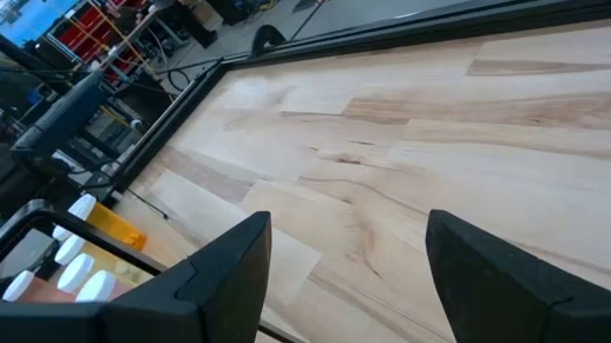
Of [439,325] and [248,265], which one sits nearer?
[248,265]

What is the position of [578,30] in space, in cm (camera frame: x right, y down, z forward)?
(18.9, -9.8, 25.5)

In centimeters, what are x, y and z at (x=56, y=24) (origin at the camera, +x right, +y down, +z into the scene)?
(-248.0, -146.6, 375.1)

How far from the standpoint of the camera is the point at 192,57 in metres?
4.41

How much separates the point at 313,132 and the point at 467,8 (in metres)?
0.18

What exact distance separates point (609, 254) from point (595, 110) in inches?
3.56

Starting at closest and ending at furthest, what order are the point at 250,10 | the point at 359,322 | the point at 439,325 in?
the point at 439,325
the point at 359,322
the point at 250,10

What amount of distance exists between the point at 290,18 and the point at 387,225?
352.1 cm

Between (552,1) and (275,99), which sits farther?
(275,99)

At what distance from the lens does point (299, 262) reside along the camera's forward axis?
0.948 feet

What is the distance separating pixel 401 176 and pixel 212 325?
0.756 feet

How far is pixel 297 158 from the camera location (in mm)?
382

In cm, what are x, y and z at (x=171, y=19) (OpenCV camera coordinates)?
(-148.0, -168.3, 416.9)

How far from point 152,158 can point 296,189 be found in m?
0.45

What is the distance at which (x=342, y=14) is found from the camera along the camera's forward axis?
2.78 m

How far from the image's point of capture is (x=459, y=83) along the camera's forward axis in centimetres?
29.9

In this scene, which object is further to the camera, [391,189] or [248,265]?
[391,189]

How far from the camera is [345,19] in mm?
2704

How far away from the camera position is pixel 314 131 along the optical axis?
0.40 m

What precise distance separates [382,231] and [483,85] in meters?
0.14

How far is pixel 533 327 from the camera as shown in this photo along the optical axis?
0.06 meters

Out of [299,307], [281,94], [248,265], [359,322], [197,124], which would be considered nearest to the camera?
[248,265]

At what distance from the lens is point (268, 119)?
1.603ft
